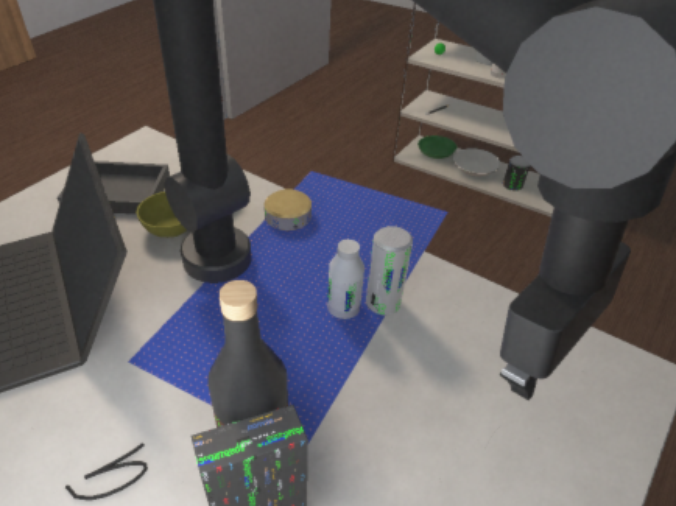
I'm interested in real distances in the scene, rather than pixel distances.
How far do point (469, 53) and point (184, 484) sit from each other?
1.86m

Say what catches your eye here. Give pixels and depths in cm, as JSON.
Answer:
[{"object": "can", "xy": [388, 270], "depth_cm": 76.0}, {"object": "laptop", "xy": [21, 301], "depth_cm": 79.2}, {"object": "box", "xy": [254, 477], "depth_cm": 46.9}]

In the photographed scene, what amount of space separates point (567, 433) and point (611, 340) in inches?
7.36

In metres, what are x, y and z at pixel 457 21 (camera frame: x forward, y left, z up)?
(0.336, -0.068, 0.135)

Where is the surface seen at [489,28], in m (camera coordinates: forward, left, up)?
(0.321, -0.083, 0.124)

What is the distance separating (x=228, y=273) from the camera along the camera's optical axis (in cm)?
84.8

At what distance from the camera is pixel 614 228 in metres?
0.35

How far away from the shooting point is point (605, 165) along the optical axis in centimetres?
28.9

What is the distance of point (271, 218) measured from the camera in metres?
0.95

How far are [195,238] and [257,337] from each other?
420 mm

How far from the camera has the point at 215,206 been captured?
774 mm

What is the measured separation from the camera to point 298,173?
2192mm

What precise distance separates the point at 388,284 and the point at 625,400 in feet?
1.11

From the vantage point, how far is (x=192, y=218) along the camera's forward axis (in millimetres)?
771

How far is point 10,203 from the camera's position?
99.2 centimetres
